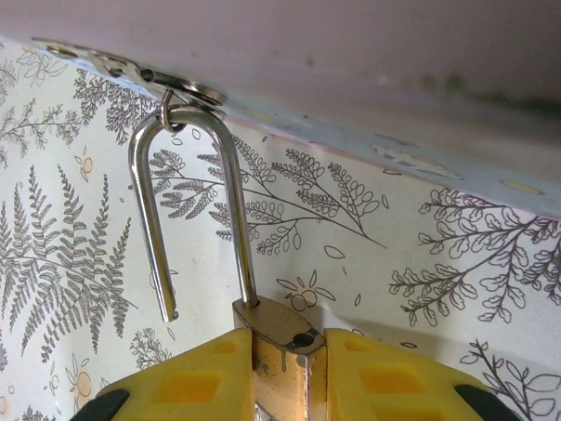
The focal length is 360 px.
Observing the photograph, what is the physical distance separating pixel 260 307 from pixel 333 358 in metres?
0.032

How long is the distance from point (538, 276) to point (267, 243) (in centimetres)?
7.1

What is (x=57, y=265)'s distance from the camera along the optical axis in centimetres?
18.2

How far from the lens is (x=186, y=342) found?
0.430 feet

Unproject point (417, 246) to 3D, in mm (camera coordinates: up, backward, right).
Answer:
(-9, -91, 35)

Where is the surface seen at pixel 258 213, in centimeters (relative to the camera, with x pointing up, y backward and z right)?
(-0.1, -11.9, -0.7)

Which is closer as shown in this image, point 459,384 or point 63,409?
point 459,384

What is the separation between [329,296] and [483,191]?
0.158 ft

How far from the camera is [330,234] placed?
104mm

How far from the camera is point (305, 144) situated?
0.111 meters

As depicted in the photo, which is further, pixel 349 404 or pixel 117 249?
pixel 117 249

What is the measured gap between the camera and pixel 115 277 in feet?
0.512

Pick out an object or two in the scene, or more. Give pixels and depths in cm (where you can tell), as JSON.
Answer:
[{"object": "pastel tin box", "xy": [358, 44]}, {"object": "brass padlock", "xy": [283, 373], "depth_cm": 8.6}]

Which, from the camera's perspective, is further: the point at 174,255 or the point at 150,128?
the point at 174,255

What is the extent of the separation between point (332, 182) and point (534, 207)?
0.049m

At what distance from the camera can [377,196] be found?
98mm

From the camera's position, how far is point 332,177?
10.6cm

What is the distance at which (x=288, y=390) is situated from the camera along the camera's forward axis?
0.280 feet
